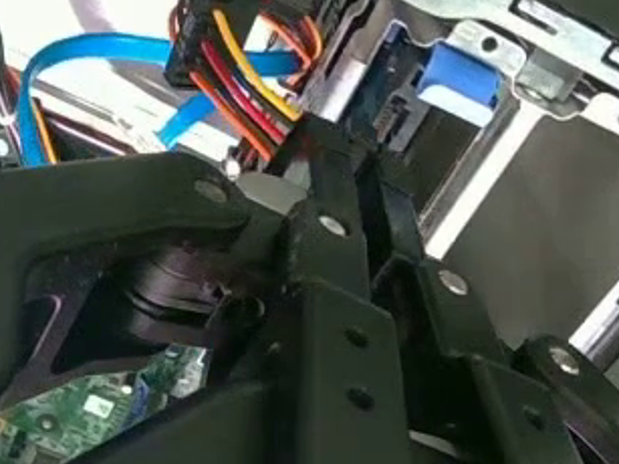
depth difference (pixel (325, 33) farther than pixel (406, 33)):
6 centimeters
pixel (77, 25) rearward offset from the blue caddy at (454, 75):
15 centimeters
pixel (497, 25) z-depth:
17 centimeters
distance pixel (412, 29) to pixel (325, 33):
7 centimeters
